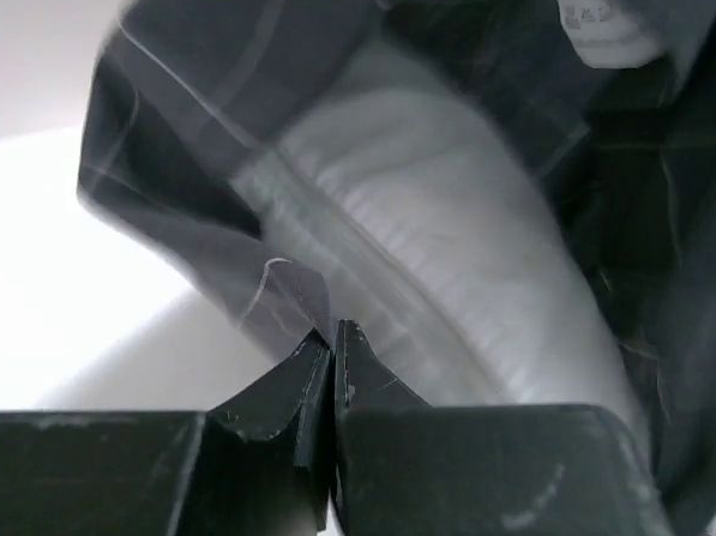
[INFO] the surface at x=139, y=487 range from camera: 3.0 centimeters.
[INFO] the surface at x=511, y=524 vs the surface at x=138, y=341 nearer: The surface at x=511, y=524.
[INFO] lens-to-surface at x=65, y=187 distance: 56.7 centimeters.
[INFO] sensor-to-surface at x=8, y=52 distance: 45.5 centimeters.
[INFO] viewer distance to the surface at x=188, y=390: 51.0 centimeters.
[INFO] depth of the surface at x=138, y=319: 52.4 centimeters.
